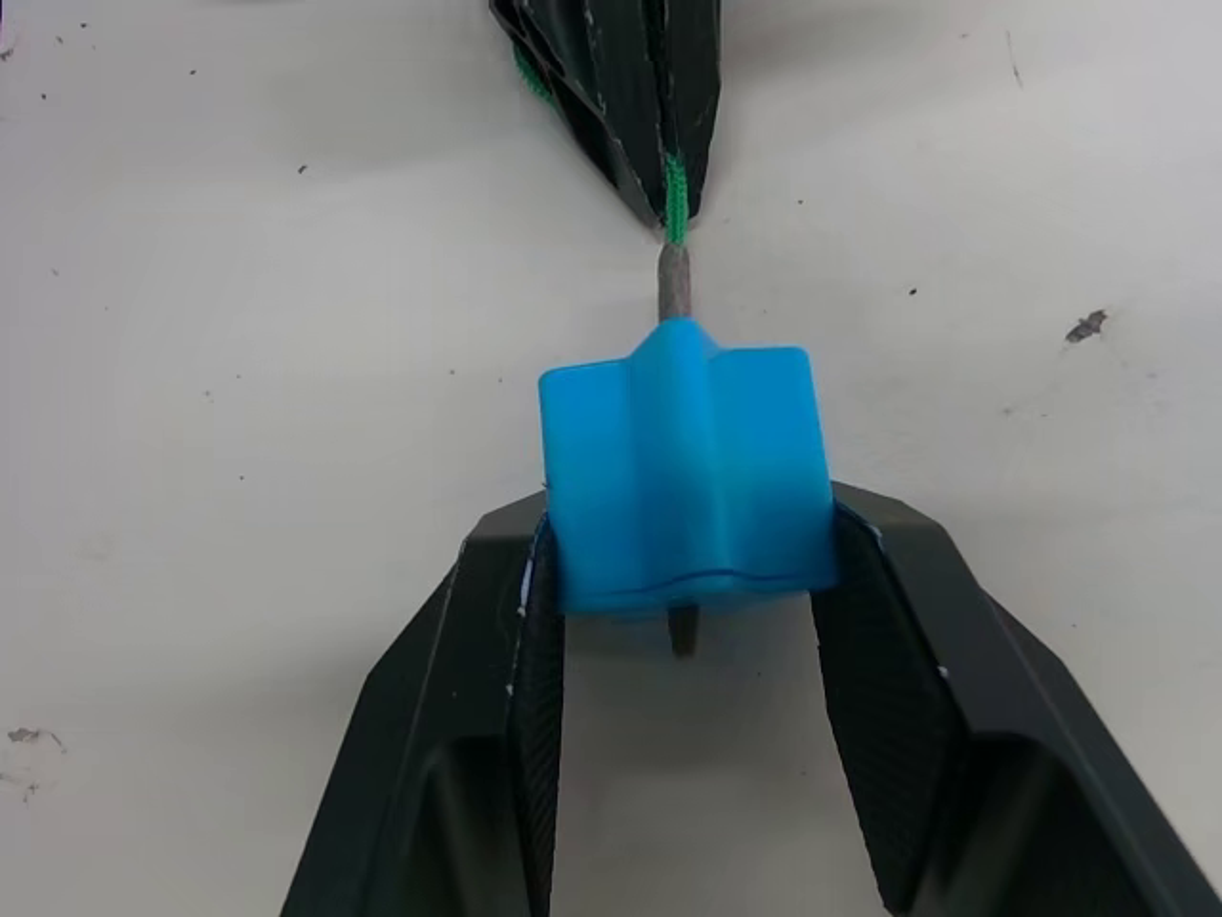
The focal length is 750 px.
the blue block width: 1.2in
